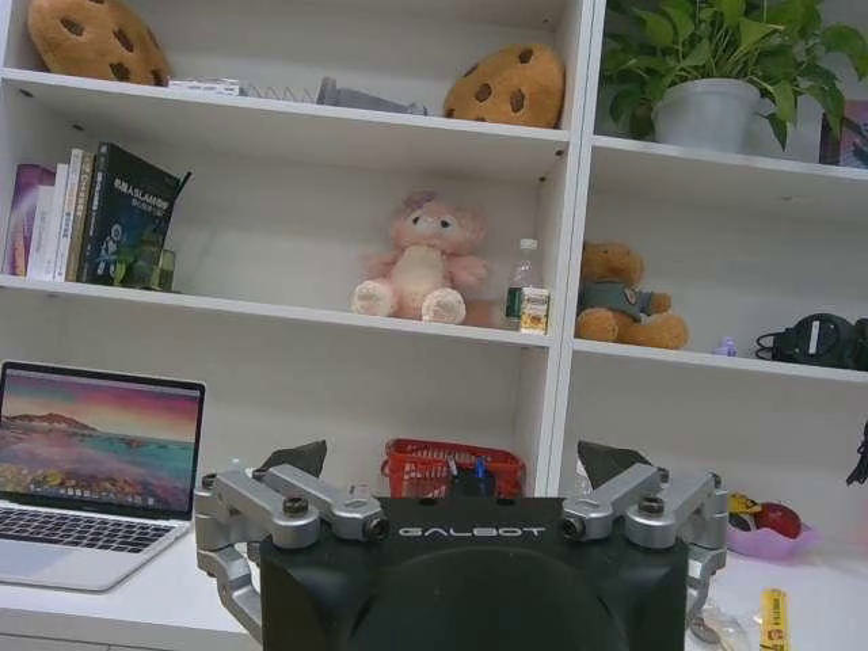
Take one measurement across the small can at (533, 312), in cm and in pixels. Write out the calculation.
Real size ≈ 7.7 cm
Edge pixels: (533, 333), (535, 288)
Size in the image = √((535 - 533)² + (333 - 288)²) = 45 px
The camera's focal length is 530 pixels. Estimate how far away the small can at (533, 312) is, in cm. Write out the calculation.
Distance = focal length × real size / size in the image = 530 × 7.7 / 45 = 90.7 cm
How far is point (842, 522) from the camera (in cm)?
109.9
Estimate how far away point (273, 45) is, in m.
1.11
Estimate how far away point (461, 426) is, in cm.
110.2
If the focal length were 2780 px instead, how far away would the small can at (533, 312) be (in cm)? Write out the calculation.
Distance = focal length × real size / size in the image = 2780 × 7.7 / 45 = 475.7 cm
